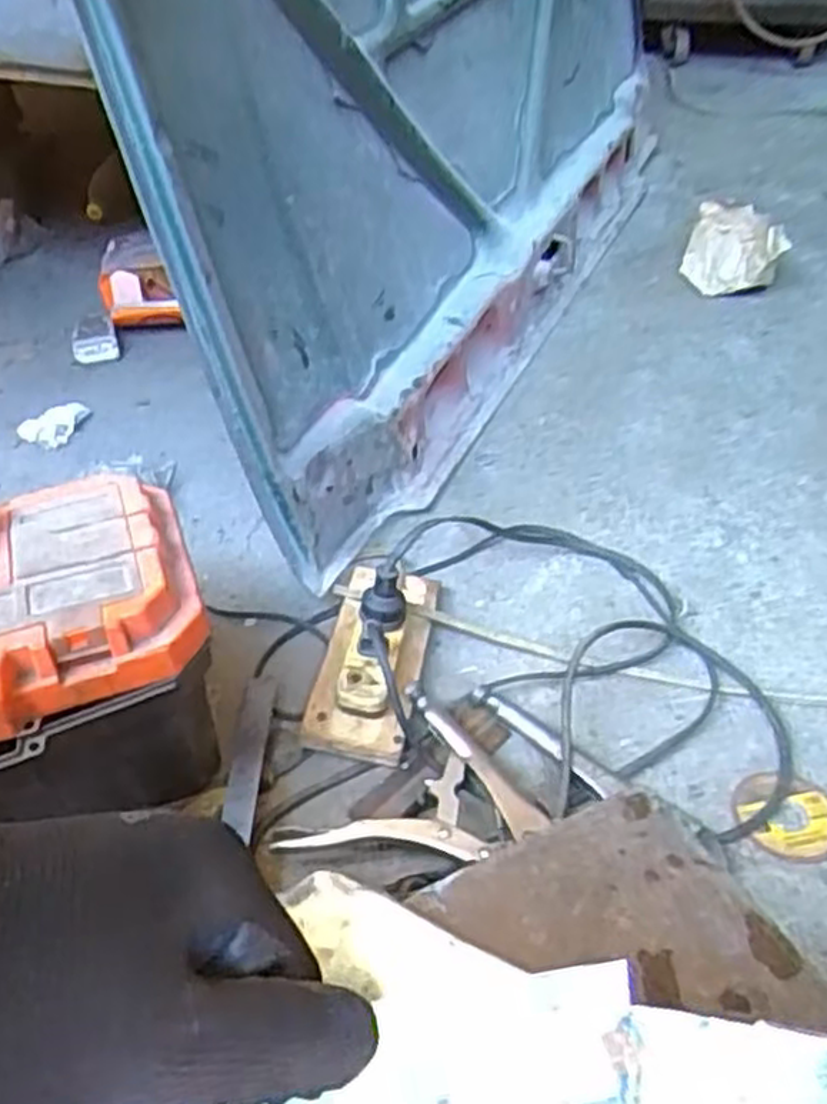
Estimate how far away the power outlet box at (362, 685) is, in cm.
78.4
